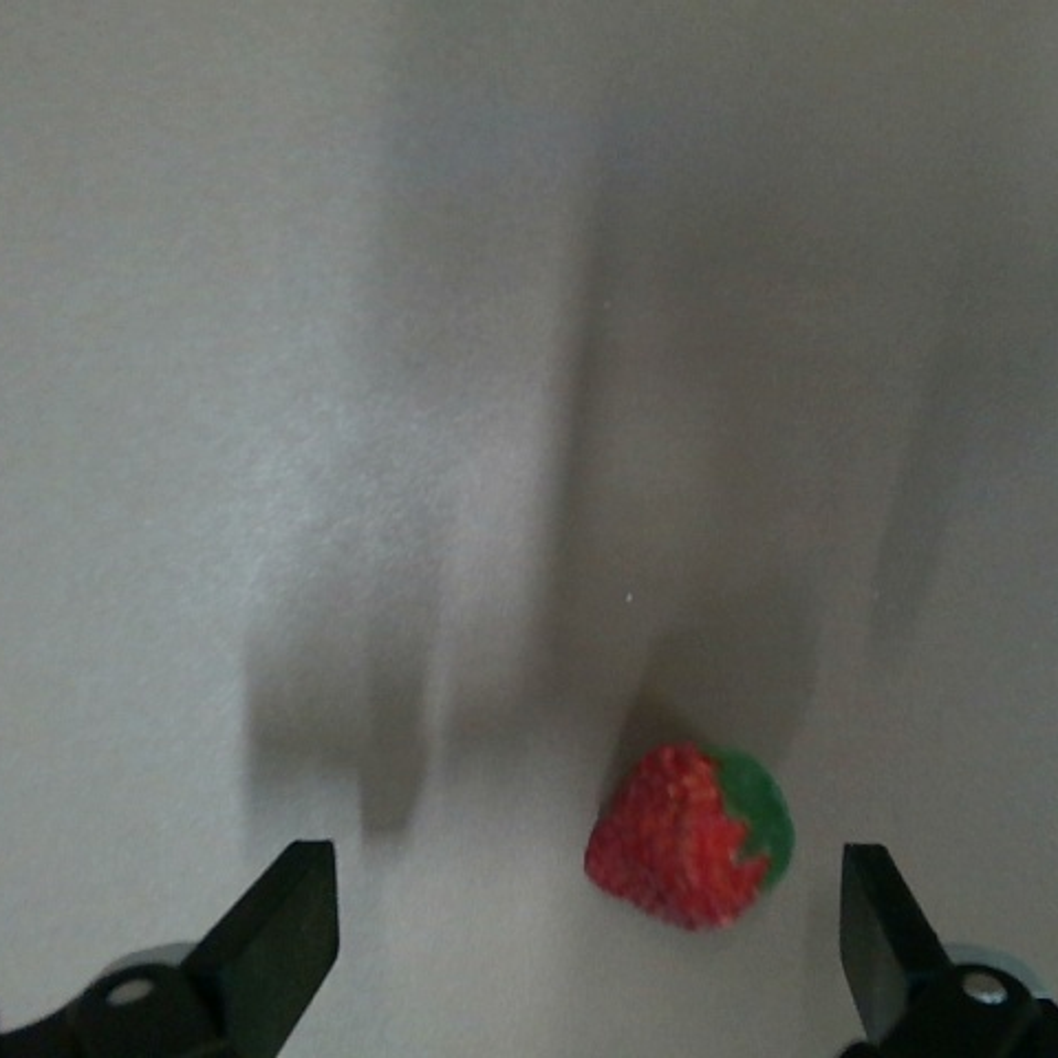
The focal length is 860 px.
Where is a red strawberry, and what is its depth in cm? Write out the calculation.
Pixel: (691, 843)
Edge pixels: (654, 916), (739, 754)
Size in pixels = sqrt((739 - 654)^2 + (916 - 754)^2) = 183 px
Physical size ≈ 3.4 cm
Distance from the camera = focal length * physical size / size in pixels = 860 * 3.4 / 183 = 16.0 cm
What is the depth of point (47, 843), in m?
0.162
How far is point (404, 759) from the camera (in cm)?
16.6
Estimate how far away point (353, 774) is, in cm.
16.5
